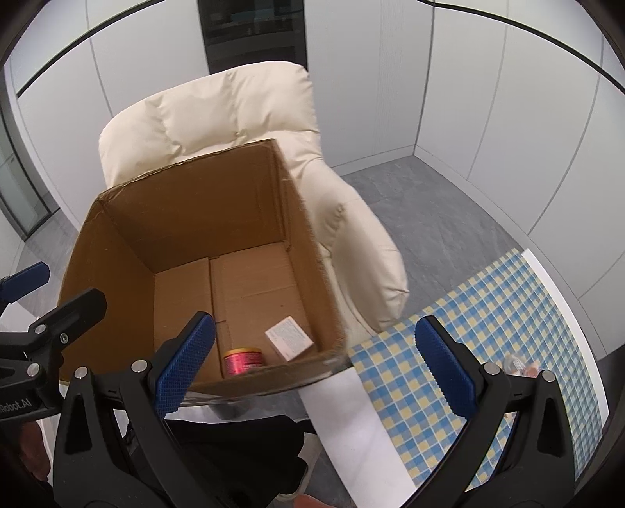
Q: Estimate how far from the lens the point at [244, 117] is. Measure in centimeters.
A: 45.2
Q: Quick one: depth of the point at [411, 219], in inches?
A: 42.0
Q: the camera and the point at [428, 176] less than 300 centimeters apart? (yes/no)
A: Yes
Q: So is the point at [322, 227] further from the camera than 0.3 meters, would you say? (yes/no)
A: Yes
